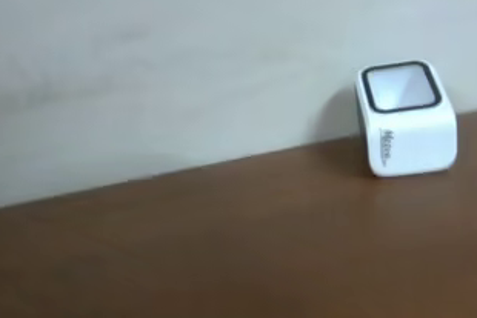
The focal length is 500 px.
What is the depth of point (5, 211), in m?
0.607
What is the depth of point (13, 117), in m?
0.577
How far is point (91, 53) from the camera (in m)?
0.556
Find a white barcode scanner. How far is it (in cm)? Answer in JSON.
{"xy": [402, 100], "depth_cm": 51.9}
